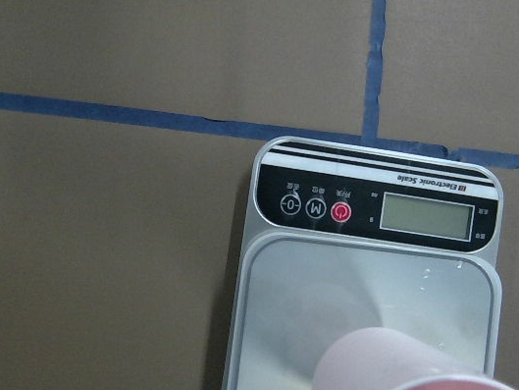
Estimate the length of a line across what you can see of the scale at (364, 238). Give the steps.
Actual size ≈ 14.4 cm
Edge pixels: (237, 291), (496, 328)
Apparent size = √((496 − 237)² + (328 − 291)²) = 262 px
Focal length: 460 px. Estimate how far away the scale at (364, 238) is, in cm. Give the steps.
Distance = focal length × actual size / apparent size = 460 × 14.4 / 262 = 25.3 cm
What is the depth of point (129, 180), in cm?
27.3
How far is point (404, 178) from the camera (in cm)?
26.4
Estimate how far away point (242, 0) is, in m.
0.280
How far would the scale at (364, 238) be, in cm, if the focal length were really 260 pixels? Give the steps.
Distance = focal length × actual size / apparent size = 260 × 14.4 / 262 = 14.3 cm
